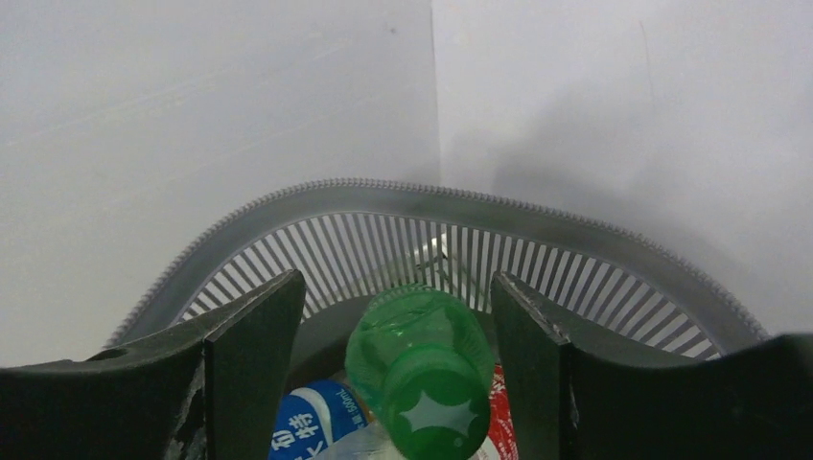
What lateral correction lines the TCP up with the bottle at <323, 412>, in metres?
Left: 0.043 metres
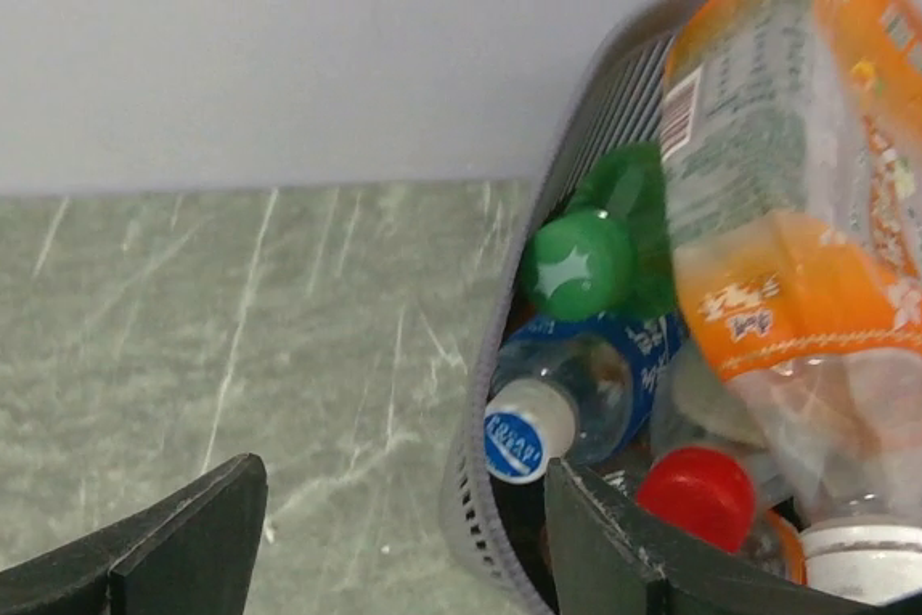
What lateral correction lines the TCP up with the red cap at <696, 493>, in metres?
Right: 0.081 metres
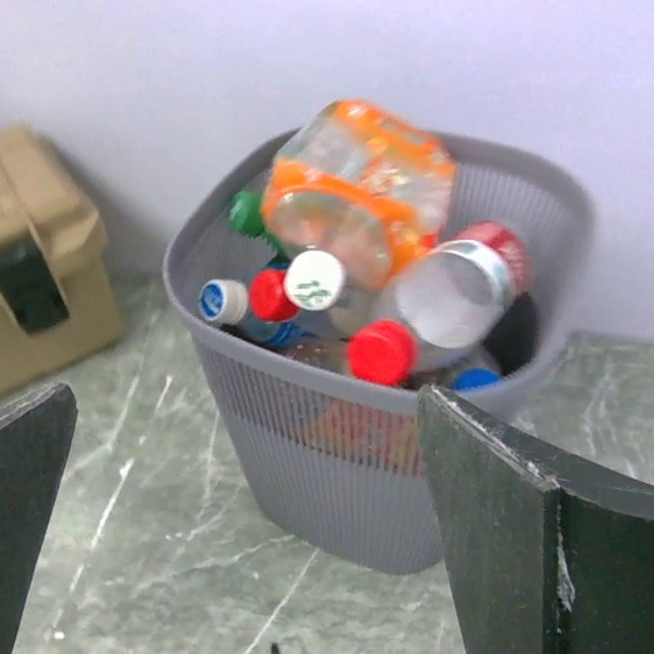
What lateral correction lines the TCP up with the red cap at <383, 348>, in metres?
Right: 0.063 metres
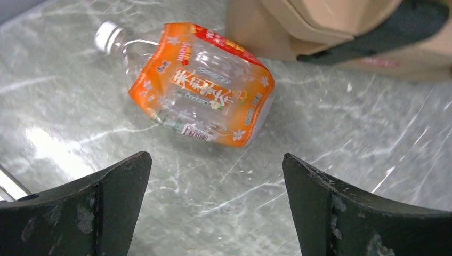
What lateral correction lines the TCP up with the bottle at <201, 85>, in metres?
Left: 0.022 metres
